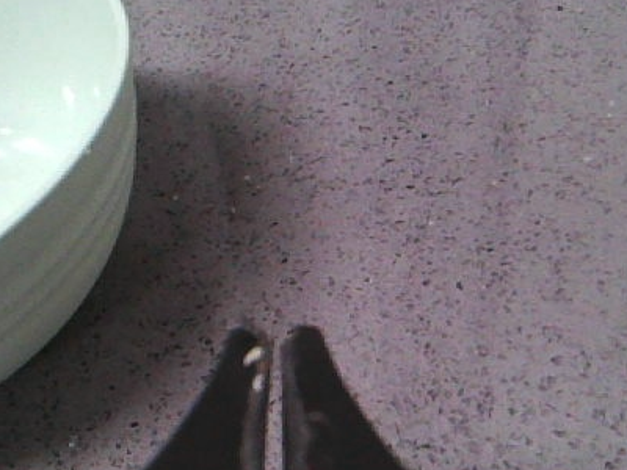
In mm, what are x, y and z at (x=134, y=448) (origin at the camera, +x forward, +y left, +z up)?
(240, 55, -65)

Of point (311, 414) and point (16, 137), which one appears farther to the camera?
point (16, 137)

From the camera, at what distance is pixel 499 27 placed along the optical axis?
36.6 cm

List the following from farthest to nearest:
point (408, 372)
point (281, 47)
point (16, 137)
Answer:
1. point (281, 47)
2. point (16, 137)
3. point (408, 372)

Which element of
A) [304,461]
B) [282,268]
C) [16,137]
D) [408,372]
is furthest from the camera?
[16,137]

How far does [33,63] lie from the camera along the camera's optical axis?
29.5 centimetres

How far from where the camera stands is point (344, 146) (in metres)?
0.322

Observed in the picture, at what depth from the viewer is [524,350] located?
0.251 metres

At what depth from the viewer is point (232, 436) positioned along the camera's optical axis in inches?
3.30

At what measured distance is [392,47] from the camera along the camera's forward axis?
36.4 centimetres

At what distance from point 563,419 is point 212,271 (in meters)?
0.127

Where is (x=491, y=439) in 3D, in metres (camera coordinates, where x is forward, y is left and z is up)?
(0.233, -0.051, -0.059)

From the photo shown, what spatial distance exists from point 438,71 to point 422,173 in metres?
0.067

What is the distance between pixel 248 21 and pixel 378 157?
0.412 ft

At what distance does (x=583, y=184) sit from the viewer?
295mm

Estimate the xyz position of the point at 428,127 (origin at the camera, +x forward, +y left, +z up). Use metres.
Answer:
(0.324, -0.049, 0.045)

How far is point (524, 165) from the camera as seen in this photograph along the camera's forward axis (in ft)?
0.998

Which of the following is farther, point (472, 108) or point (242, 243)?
point (472, 108)

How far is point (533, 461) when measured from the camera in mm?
228

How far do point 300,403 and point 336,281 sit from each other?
0.185 metres

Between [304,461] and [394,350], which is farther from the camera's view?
[394,350]

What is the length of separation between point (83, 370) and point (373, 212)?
12.0 cm

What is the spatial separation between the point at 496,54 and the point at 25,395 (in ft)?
0.803
